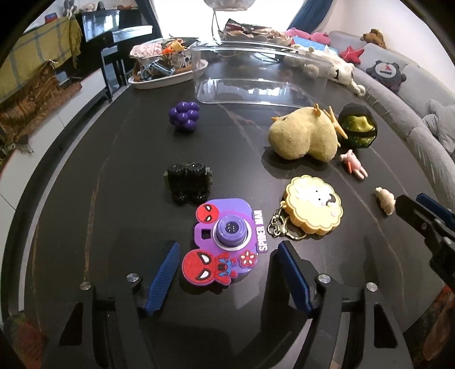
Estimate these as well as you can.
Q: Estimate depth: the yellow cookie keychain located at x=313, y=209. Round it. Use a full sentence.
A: In this image, the depth of the yellow cookie keychain located at x=313, y=209 is roughly 0.13 m.
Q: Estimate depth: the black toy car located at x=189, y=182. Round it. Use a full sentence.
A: In this image, the depth of the black toy car located at x=189, y=182 is roughly 0.13 m.
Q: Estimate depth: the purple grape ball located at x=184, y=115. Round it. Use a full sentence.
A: In this image, the depth of the purple grape ball located at x=184, y=115 is roughly 0.18 m.
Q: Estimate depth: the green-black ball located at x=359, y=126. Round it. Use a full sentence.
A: In this image, the depth of the green-black ball located at x=359, y=126 is roughly 0.16 m.
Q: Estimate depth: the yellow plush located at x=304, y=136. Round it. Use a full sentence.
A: In this image, the depth of the yellow plush located at x=304, y=136 is roughly 0.15 m.
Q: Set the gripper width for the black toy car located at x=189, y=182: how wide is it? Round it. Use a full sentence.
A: Width-wise, the black toy car located at x=189, y=182 comes in at 0.04 m.
